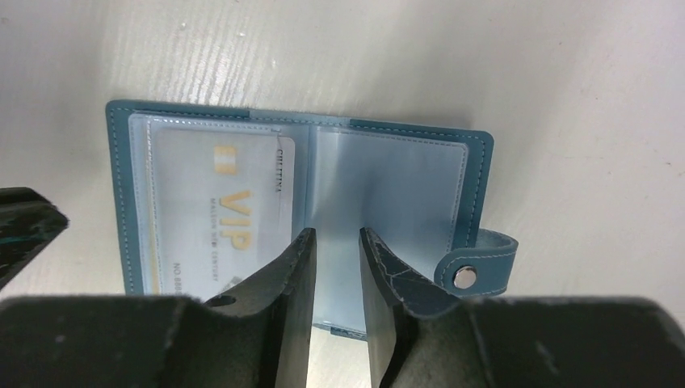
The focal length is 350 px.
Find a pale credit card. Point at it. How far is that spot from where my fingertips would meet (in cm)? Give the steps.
Where the fingertips would meet: pixel (337, 234), depth ≈ 15.0 cm
Pale credit card: pixel (222, 173), depth ≈ 14.7 cm
Ahead = object depth − fingertip depth = 14.7 − 15.0 = -0.3 cm
Right of the fingertips ≈ -4.8 cm
Down from the fingertips ≈ -2.6 cm
Total distance = √(ahead² + right² + down²) = √((-0.3)² + (-4.8)² + (-2.6)²) = 5.5 cm
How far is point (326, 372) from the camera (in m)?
0.19
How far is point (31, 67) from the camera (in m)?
0.14
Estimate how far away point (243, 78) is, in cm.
14.4
